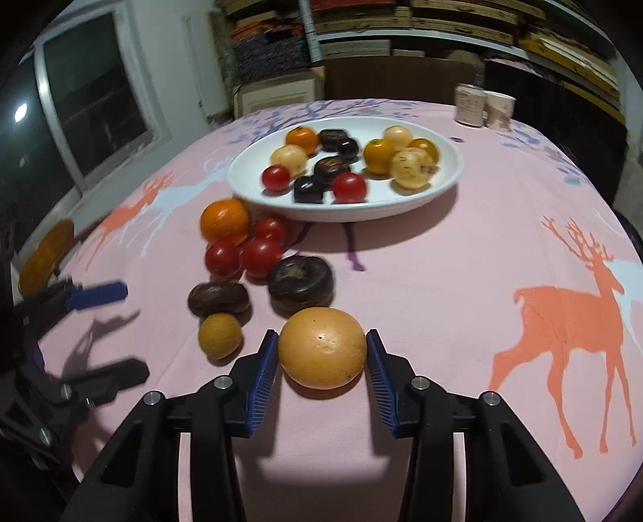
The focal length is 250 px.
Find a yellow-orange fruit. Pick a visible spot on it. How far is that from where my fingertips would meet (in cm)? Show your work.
Where the fingertips would meet: pixel (325, 342), depth ≈ 12.9 cm
Yellow-orange fruit: pixel (322, 347), depth ≈ 10.6 cm
Ahead = object depth - fingertip depth = 10.6 - 12.9 = -2.3 cm
Right of the fingertips ≈ -0.1 cm
Down from the fingertips ≈ -0.4 cm
Total distance = √(ahead² + right² + down²) = √((-2.3)² + (-0.1)² + (-0.4)²) = 2.3 cm
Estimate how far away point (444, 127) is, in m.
0.37
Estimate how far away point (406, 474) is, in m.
0.08
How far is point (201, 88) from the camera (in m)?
1.09
